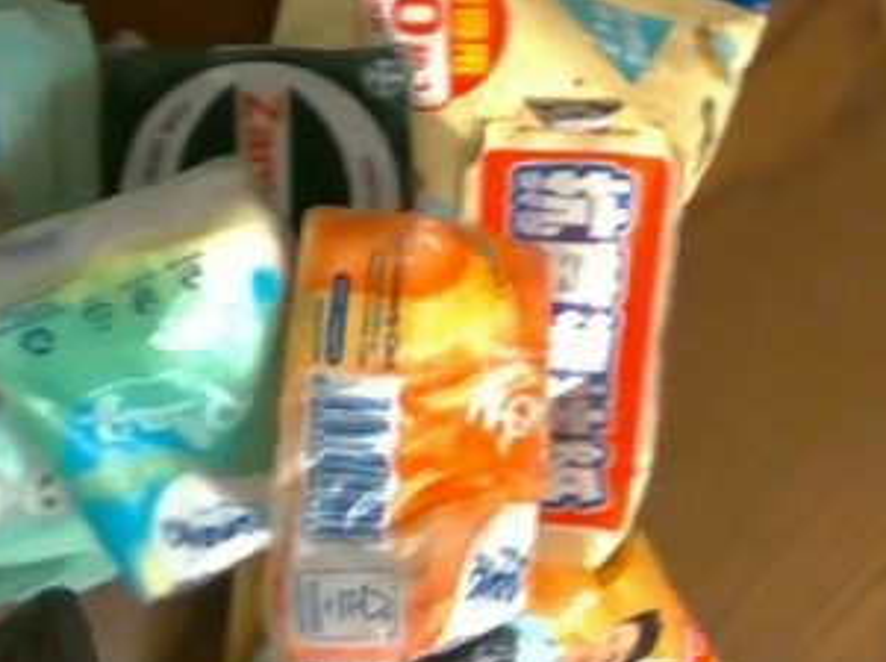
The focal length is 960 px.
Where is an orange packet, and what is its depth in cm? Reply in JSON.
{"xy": [401, 448], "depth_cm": 15.7}
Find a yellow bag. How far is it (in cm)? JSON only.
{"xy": [548, 110], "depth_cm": 21.3}
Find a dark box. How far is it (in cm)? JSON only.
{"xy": [254, 122], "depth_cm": 17.0}
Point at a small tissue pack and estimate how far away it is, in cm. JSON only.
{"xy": [122, 375], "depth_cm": 15.6}
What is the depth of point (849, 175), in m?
0.38
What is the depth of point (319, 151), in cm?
17.2
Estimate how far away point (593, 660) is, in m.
0.21
